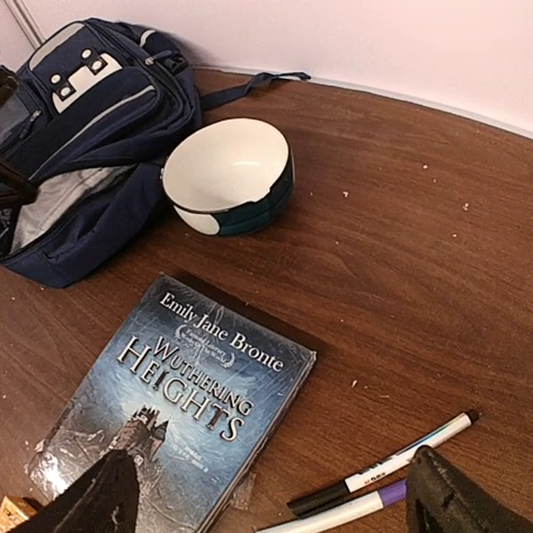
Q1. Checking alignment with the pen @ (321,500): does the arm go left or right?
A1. Right

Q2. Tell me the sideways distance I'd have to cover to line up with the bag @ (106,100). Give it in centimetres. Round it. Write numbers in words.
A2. Left nineteen centimetres

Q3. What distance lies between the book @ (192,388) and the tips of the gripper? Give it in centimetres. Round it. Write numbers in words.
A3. Eighteen centimetres

